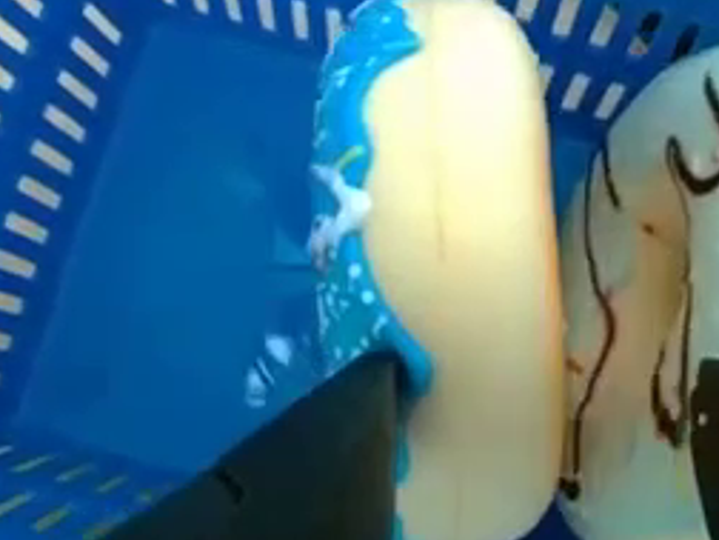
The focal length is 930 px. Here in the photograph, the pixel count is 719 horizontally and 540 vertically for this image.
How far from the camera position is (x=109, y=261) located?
0.186 meters

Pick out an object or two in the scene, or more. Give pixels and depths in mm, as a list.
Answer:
- blue slotted plastic basket (24, 141): 168 mm

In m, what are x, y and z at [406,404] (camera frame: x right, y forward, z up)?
(0.006, 0.107, -0.015)

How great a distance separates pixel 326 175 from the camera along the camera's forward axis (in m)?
0.110

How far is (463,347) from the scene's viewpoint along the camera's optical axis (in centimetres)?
10.3

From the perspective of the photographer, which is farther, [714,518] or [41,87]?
[41,87]

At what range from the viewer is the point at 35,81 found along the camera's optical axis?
166 mm

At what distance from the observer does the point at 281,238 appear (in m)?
0.185

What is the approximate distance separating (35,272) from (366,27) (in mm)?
93

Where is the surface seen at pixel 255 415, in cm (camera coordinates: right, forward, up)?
(-1.9, 17.9, -2.7)

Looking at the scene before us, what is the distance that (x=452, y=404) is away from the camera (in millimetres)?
106

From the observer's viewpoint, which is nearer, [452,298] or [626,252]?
[452,298]

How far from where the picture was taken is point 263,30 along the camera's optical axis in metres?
0.185

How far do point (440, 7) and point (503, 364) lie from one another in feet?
0.148

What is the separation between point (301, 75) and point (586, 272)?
0.278 ft

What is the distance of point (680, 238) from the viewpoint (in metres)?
0.118

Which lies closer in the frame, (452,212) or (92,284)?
(452,212)
